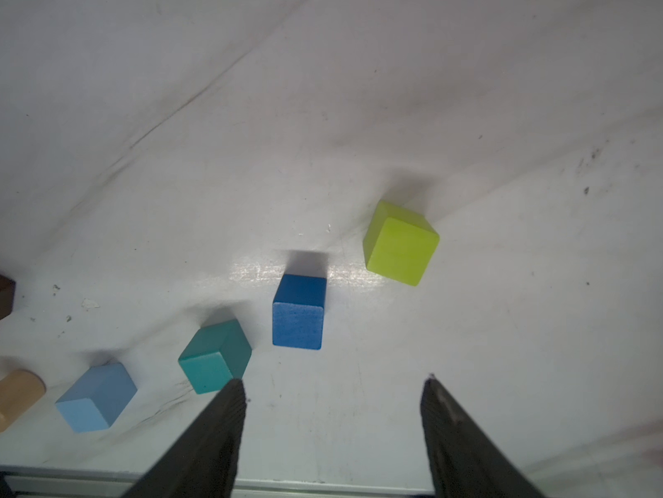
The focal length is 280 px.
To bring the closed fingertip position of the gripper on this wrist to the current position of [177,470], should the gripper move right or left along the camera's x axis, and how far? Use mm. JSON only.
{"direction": "left", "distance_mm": 32}

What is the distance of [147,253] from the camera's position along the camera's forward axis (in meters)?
0.185

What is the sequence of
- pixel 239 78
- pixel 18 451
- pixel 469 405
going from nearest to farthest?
pixel 239 78
pixel 469 405
pixel 18 451

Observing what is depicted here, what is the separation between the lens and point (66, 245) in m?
0.185

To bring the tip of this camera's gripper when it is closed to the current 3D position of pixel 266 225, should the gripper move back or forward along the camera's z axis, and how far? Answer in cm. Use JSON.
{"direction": "forward", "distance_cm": 7.7}

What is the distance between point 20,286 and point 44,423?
0.140m

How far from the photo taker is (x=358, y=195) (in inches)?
6.45

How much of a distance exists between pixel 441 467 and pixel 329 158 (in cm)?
13.4

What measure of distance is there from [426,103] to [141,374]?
27.5 cm

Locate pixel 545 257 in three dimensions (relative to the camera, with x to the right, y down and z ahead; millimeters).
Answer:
(133, 5, 172)

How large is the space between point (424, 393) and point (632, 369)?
0.213 m

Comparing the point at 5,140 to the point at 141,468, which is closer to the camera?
the point at 5,140

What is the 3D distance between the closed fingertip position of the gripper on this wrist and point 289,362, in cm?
12.7

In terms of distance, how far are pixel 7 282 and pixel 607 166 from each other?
1.265ft

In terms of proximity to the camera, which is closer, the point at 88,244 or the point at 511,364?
the point at 88,244

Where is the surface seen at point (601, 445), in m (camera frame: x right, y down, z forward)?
(0.218, 0.148, 0.230)

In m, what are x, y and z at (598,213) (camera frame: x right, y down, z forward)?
(0.155, -0.019, 0.160)

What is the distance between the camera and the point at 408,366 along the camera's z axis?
0.210 m

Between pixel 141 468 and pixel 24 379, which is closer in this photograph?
pixel 24 379

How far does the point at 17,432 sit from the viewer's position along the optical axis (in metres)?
0.264

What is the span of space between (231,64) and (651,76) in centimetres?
21.1

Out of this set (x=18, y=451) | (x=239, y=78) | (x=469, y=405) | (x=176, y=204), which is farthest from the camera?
(x=18, y=451)

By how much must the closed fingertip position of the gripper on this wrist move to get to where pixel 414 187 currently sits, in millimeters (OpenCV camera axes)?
(49, -80, 64)

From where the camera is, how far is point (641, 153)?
14.7cm

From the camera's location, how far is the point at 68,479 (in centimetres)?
28.8

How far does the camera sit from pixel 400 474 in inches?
10.13

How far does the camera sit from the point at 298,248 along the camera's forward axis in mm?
179
